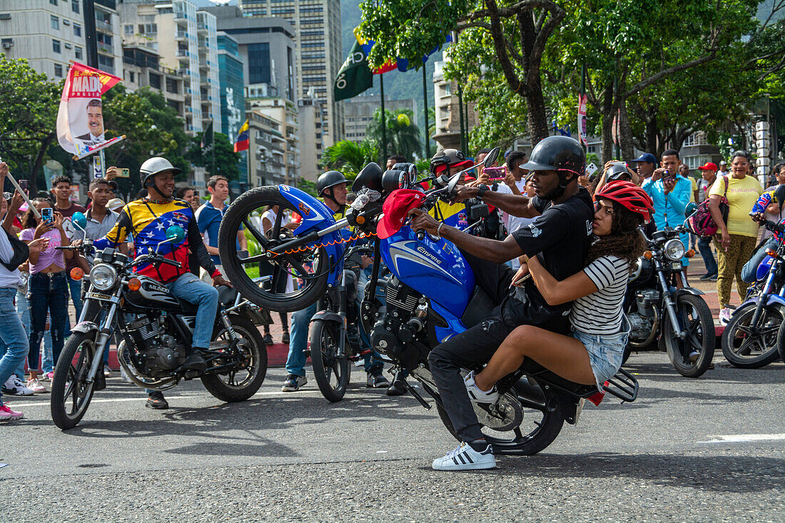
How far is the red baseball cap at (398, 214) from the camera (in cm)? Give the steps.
Edges: (419, 191), (378, 237)
Actual size ≈ 31.9 cm
Size in the image = √((419 - 378)² + (237 - 191)²) = 62 px
Focal length ≈ 810 px
Depth = focal length · actual size / size in the image = 810 · 31.9 / 62 = 416.8 cm
